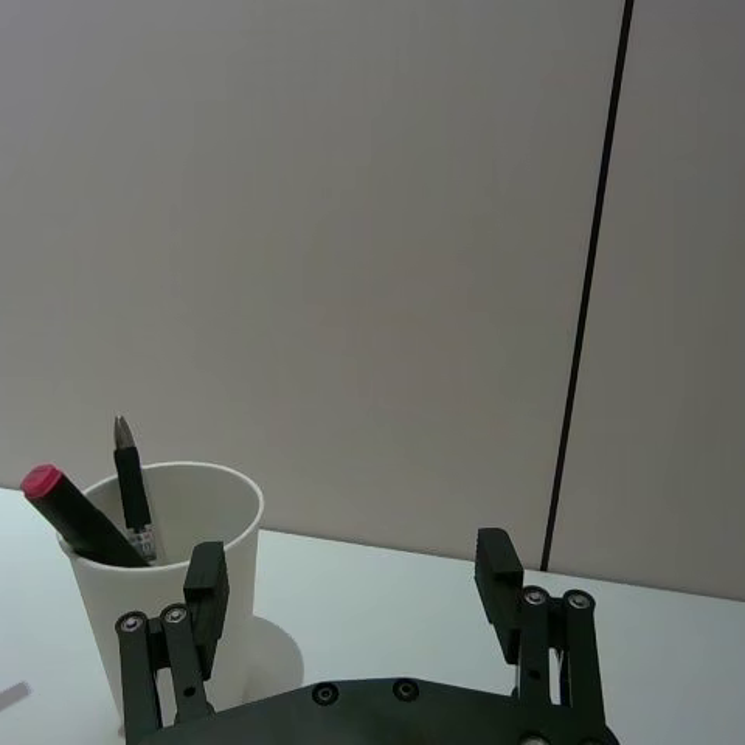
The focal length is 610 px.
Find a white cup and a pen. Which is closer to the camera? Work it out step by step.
White cup: at (202, 503), depth ≈ 31.2 cm
Pen: at (84, 526), depth ≈ 23.8 cm
Compare the depths: 23.8 < 31.2
Answer: pen
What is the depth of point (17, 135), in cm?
39.1
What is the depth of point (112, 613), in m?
0.24
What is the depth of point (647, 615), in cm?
36.0
